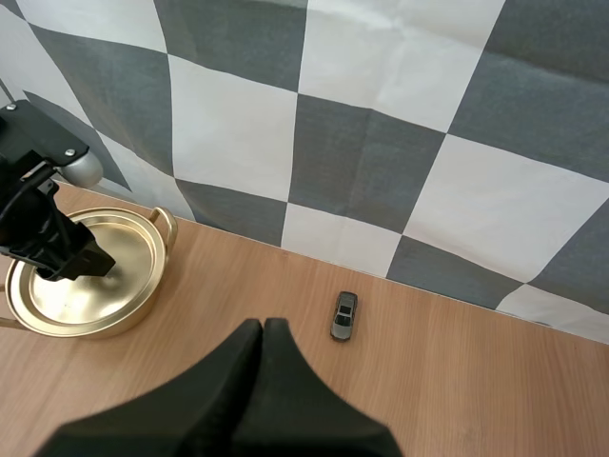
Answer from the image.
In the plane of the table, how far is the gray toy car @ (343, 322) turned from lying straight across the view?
About 77 degrees.
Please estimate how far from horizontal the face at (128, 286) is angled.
About 4 degrees.
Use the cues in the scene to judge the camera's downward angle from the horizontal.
About 55 degrees.
